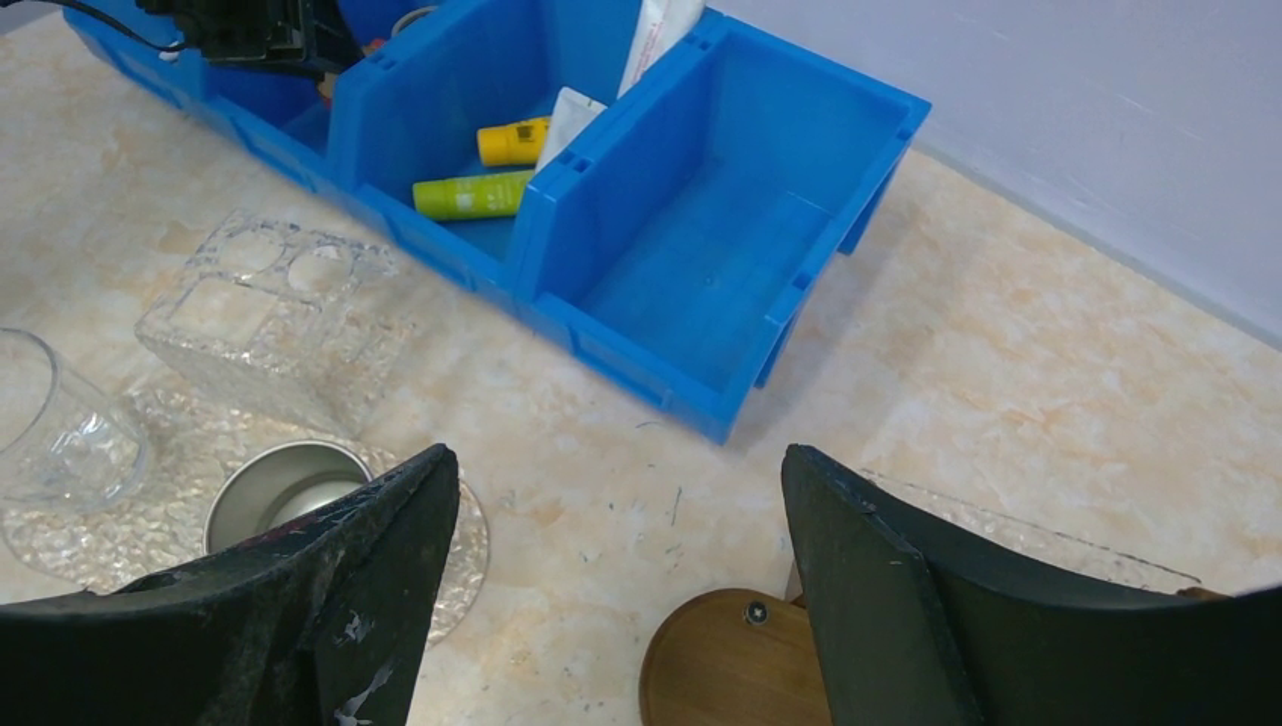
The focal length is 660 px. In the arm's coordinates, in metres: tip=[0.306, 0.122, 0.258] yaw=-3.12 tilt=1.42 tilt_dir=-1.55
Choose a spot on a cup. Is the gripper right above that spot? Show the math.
Cup: pixel (73, 442)
Going straight down, the gripper lands at: (610, 636)
Offset right in the picture ≈ -0.277 m
Offset up in the picture ≈ 0.079 m
Picture right, in the arm's axes = (cos(yaw), sin(yaw)) = (cos(-3.12), sin(-3.12)) = (-1.000, -0.022)
Picture up, in the arm's axes = (-sin(yaw), cos(yaw)) = (0.022, -1.000)
Move = offset right × picture right + offset up × picture up = -0.277 × (-1.000, -0.022) + 0.079 × (0.022, -1.000) = (0.279, -0.073) m
Target = tip + move = (0.306, 0.122) + (0.279, -0.073) = (0.585, 0.049) m
Distance to move = √(0.279² + (-0.073)²) = 0.288 m
Lined up (within 0.02 m)? 0.288 ≥ 0.02, so no
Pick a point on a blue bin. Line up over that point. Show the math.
Blue bin: pixel (691, 212)
Going straight down, the gripper lands at: (610, 636)
Offset right in the picture ≈ 0.055 m
Offset up in the picture ≈ 0.302 m
Picture right, in the arm's axes = (cos(yaw), sin(yaw)) = (cos(-3.12), sin(-3.12)) = (-1.000, -0.022)
Picture up, in the arm's axes = (-sin(yaw), cos(yaw)) = (0.022, -1.000)
Move = offset right × picture right + offset up × picture up = 0.055 × (-1.000, -0.022) + 0.302 × (0.022, -1.000) = (-0.048, -0.303) m
Target = tip + move = (0.306, 0.122) + (-0.048, -0.303) = (0.258, -0.181) m
Distance to move = √((-0.048)² + (-0.303)²) = 0.307 m
Already lined up (within 0.02 m)? 0.307 ≥ 0.02, so no
